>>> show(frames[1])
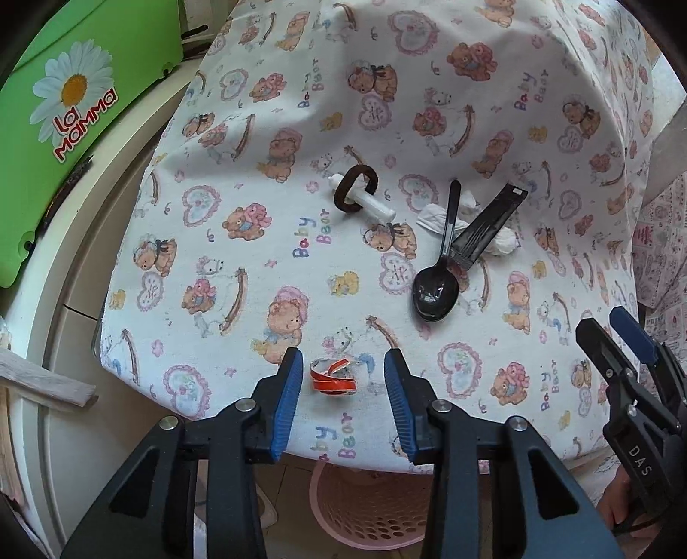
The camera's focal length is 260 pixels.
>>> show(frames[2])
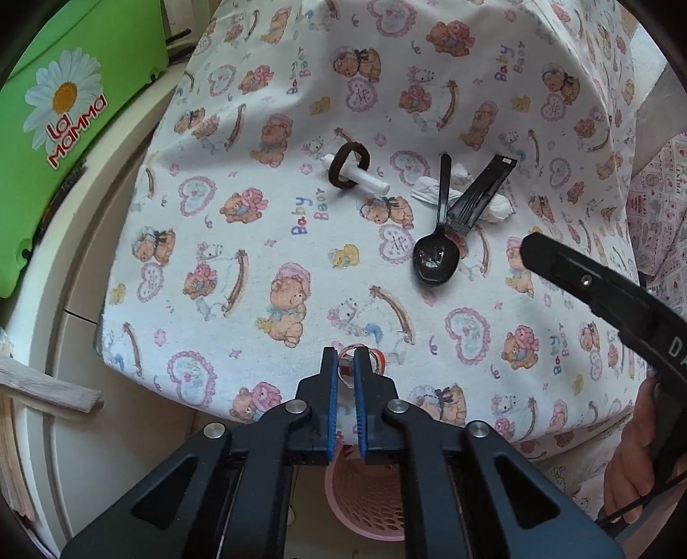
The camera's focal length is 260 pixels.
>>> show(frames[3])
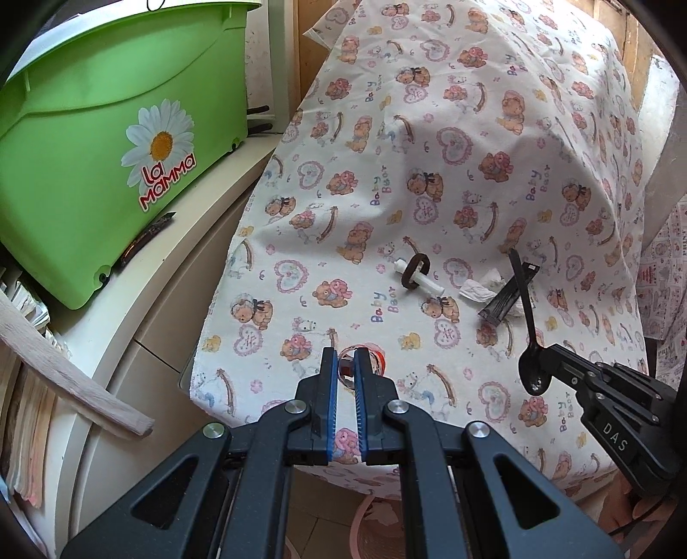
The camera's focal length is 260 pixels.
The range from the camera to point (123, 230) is 0.208 m.
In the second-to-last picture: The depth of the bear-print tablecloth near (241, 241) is 0.158 m.
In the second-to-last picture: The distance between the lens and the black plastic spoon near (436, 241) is 0.155 m.
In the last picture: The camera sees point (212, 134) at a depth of 0.294 m.
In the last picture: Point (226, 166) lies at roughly 0.337 m from the camera.
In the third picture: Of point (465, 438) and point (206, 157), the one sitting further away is point (206, 157).
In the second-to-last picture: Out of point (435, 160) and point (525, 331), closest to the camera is point (525, 331).
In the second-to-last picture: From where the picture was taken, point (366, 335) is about 0.143 m away.
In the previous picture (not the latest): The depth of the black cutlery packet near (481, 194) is 0.163 m.
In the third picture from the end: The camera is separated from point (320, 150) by 0.179 m.
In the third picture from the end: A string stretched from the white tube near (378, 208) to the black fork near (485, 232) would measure 0.078 m.
